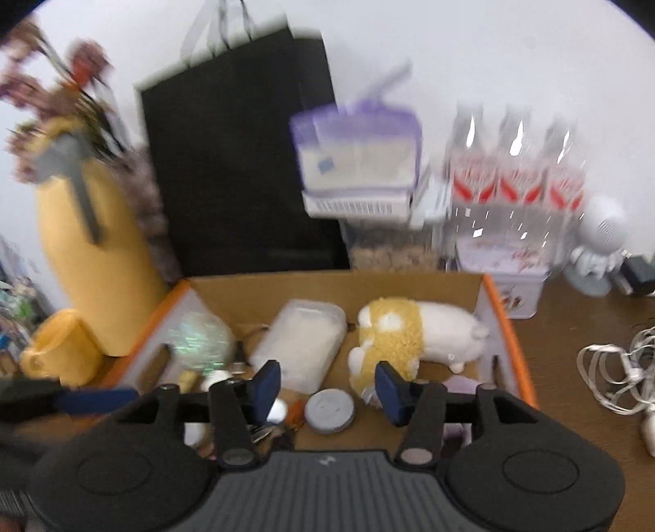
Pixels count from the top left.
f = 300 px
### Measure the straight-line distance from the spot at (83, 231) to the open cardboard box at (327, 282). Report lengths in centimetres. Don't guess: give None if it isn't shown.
Straight line: 27.2 centimeters.

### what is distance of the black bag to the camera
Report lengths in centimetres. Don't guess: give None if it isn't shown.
That's 30.6 centimeters.

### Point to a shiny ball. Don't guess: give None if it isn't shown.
(198, 340)

